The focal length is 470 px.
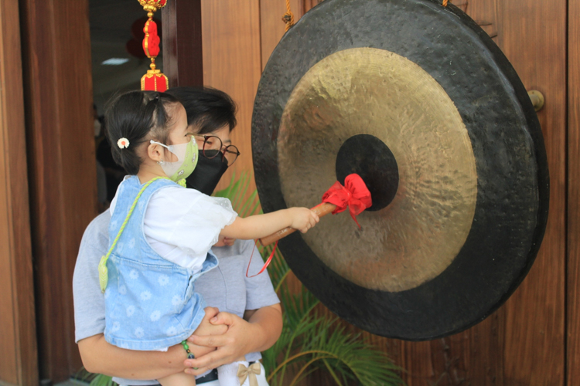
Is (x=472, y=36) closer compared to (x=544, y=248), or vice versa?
(x=472, y=36)

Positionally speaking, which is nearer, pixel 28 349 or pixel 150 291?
pixel 150 291

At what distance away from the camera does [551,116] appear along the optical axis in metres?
1.07

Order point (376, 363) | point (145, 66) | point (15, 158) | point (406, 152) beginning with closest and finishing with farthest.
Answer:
point (406, 152), point (376, 363), point (15, 158), point (145, 66)

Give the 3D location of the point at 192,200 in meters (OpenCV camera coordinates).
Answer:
(-0.16, 0.01, 0.77)

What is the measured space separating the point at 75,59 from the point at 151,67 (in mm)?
1186

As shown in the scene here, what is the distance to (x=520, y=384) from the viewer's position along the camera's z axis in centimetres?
117

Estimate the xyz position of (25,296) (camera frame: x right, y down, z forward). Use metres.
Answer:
(-1.19, 0.47, 2.13)

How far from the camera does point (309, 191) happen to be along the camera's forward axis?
1.03m

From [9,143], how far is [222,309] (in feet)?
5.43

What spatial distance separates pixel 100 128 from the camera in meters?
3.55

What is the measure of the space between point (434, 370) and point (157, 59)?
10.8 ft

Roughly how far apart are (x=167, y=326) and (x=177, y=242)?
0.15 m

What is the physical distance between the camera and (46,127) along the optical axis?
2.15 m

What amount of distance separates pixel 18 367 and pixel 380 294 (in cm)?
197

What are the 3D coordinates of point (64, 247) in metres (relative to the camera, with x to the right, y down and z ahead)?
(-1.05, 0.25, 2.21)

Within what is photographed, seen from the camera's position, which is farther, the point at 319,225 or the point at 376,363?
the point at 376,363

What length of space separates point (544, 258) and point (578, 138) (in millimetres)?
282

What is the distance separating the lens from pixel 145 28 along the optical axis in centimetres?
134

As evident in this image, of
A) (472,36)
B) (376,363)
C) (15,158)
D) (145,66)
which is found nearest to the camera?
(472,36)

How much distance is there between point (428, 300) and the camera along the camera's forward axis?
827 millimetres

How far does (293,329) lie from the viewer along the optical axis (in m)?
1.47

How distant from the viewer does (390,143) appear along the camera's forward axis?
0.84 meters
